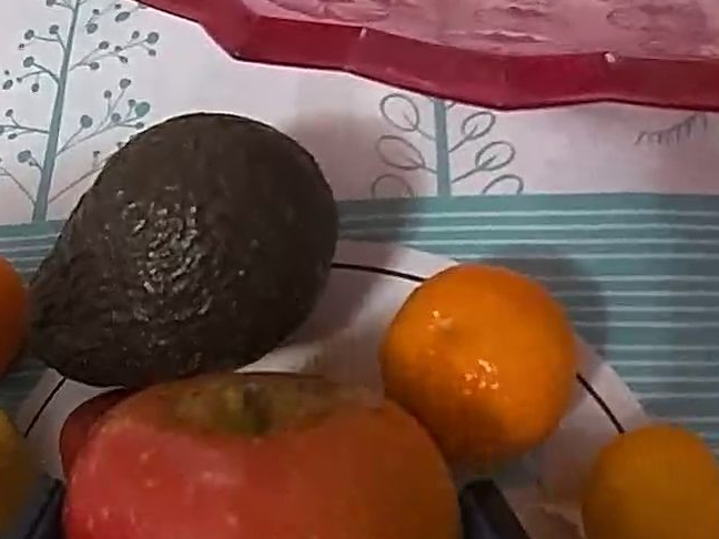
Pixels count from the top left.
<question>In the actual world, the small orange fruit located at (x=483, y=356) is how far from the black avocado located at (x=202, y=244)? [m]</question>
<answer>0.057</answer>
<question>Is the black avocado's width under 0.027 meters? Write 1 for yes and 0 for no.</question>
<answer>0</answer>
